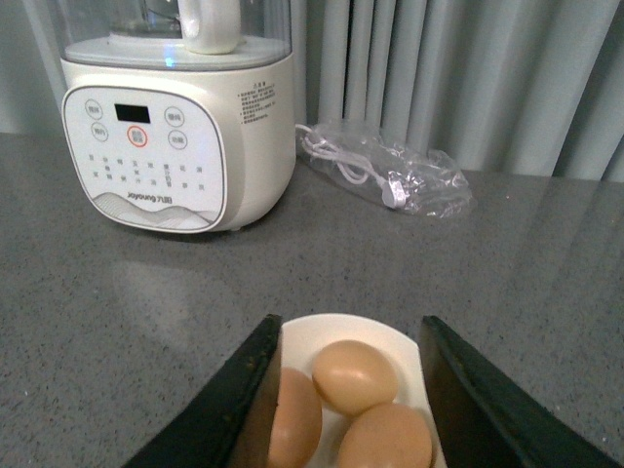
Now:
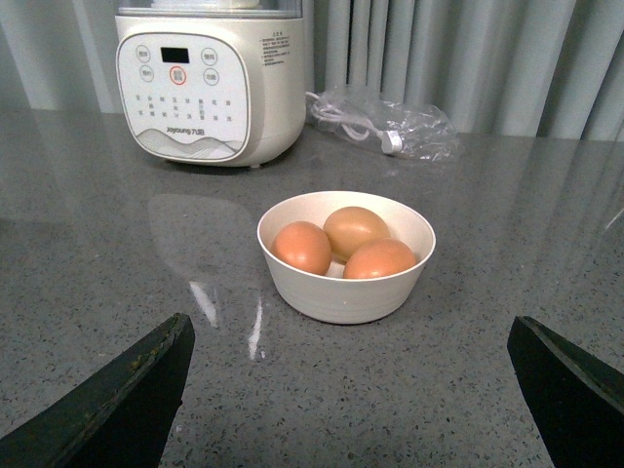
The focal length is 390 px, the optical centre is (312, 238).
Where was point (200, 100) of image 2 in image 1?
[165, 165]
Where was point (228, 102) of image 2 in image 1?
[199, 169]
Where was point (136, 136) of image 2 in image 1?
[91, 198]
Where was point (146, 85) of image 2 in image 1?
[100, 144]
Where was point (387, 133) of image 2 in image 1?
[389, 183]
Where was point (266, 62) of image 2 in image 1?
[246, 120]
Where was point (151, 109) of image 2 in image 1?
[108, 172]
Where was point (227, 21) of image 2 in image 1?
[196, 75]
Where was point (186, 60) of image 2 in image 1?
[147, 120]
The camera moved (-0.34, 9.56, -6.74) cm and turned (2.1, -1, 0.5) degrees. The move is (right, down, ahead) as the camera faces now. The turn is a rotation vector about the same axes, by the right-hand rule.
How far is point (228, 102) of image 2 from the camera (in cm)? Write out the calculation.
In image 1: (199, 169)
Lens distortion: small
Without the rotation = (199, 169) rotated by (-2.1, 1, -0.5) degrees = (206, 185)
Shift in y = 185 − 102 = 83 px
Pixels from centre = 185 − 238 = -53 px
Depth = (focal length × move down − pixels from centre × move ahead) / shift = (390 × 9.56 − (-53) × (-6.74)) / 83 = (3728.4 − 357.22) / 83 = 3371.18 / 83 = 40.6 cm
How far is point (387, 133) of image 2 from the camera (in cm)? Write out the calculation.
In image 1: (389, 183)
Lens distortion: small
Without the rotation = (389, 183) rotated by (-2.1, 1, -0.5) degrees = (395, 197)
Shift in y = 197 − 133 = 64 px
Pixels from centre = 197 − 238 = -41 px
Depth = (focal length × move down − pixels from centre × move ahead) / shift = (390 × 9.56 − (-41) × (-6.74)) / 64 = (3728.4 − 276.34) / 64 = 3452.06 / 64 = 53.9 cm
